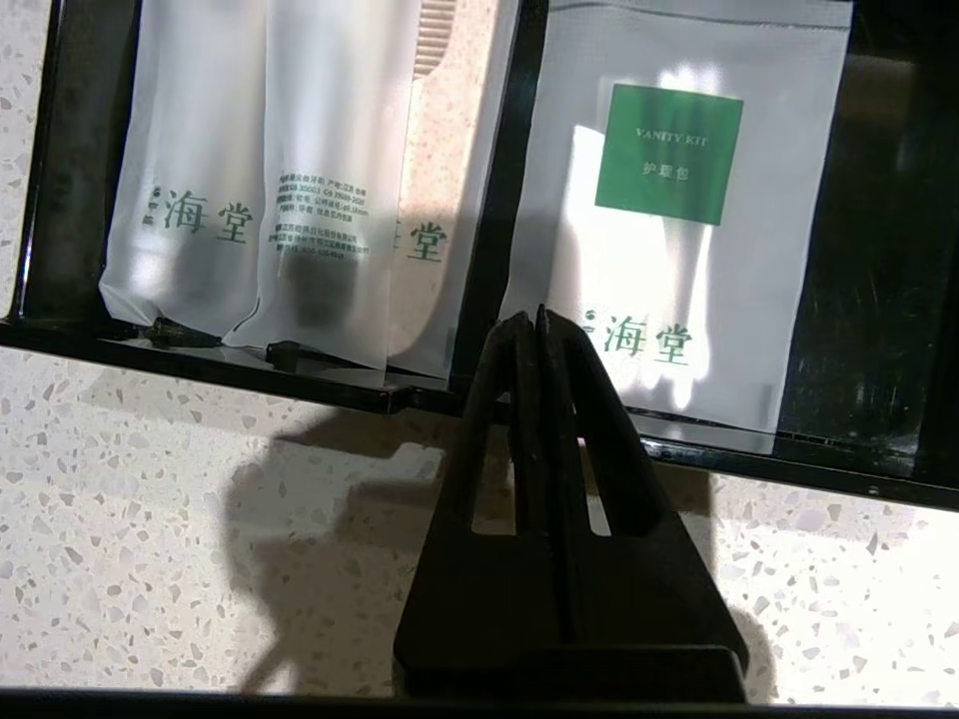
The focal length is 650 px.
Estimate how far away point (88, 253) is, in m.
0.158
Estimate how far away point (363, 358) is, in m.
0.157
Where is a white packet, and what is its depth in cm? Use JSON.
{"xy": [686, 83], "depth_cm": 15.3}
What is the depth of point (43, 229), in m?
0.147
